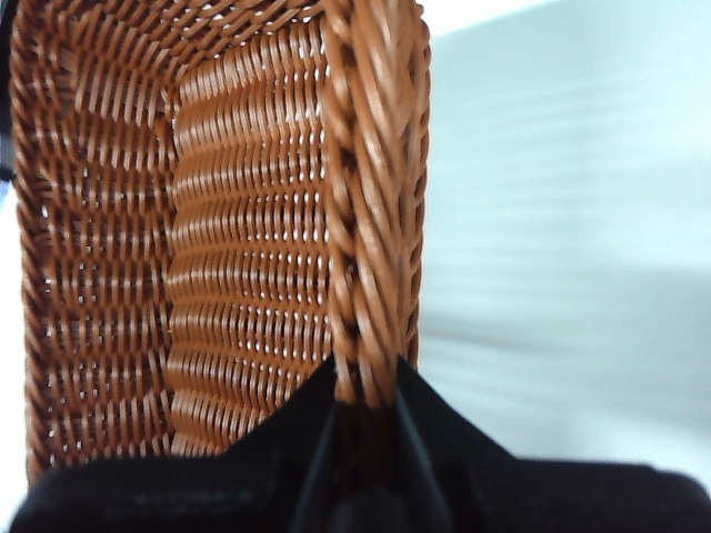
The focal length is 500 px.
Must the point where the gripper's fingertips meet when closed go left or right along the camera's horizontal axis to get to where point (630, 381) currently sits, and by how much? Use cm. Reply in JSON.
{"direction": "right", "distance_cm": 11.6}

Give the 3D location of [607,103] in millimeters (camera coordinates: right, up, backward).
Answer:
(125, 83, -259)

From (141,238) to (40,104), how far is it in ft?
0.222

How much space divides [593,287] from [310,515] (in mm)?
201

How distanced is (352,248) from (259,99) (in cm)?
12.6

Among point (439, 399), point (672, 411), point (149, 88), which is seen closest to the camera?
point (439, 399)

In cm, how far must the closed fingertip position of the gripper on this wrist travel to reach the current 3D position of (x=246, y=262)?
9.1

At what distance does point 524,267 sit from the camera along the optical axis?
0.264m

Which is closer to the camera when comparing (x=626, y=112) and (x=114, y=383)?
(x=114, y=383)

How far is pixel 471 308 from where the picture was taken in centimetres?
27.7

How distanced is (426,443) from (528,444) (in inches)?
7.11

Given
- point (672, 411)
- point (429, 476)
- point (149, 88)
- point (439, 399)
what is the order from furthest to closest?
1. point (149, 88)
2. point (672, 411)
3. point (439, 399)
4. point (429, 476)

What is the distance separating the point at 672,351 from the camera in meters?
0.214

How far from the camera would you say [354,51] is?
0.339ft

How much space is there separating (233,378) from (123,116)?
0.429 feet

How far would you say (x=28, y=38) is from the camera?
207mm

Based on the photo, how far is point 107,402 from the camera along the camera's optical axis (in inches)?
8.75

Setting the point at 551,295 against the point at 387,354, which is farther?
the point at 551,295

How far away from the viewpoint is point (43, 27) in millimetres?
209

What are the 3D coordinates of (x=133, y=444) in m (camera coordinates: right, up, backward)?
(-0.104, -0.081, -0.227)

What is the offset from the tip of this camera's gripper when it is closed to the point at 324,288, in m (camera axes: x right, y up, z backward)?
(-0.014, 0.018, -0.046)

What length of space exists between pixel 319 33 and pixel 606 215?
159 millimetres

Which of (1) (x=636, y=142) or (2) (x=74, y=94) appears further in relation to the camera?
(1) (x=636, y=142)

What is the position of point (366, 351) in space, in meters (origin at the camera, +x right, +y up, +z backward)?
(0.000, -0.018, -0.103)

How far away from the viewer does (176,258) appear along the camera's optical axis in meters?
0.238

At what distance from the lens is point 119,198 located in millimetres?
231

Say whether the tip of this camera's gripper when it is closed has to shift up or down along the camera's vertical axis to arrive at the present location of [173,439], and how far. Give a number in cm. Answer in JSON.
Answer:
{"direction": "down", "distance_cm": 5.5}
